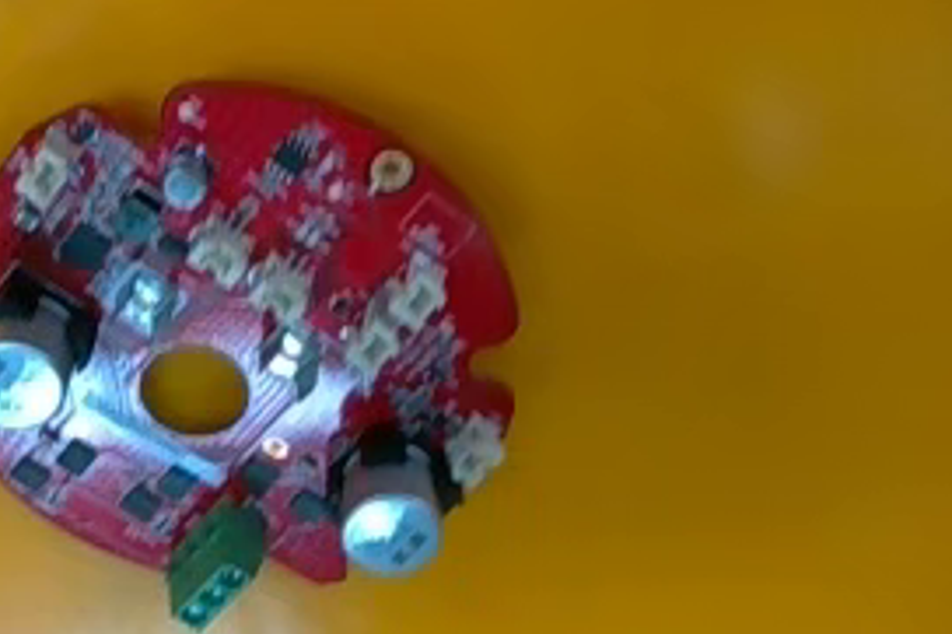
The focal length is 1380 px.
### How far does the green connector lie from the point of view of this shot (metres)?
0.223

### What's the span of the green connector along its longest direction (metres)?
0.021

